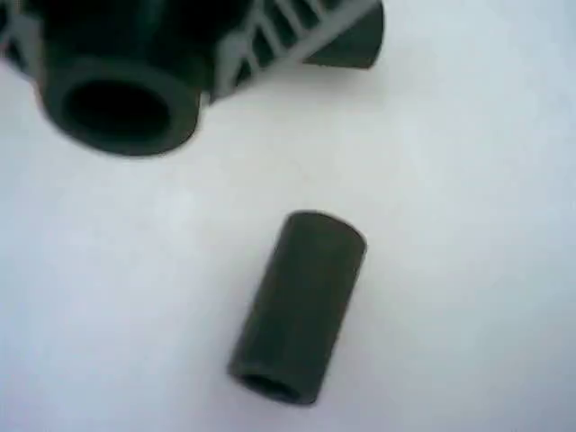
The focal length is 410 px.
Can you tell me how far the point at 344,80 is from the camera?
0.189 m

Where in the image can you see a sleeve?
(119, 105)
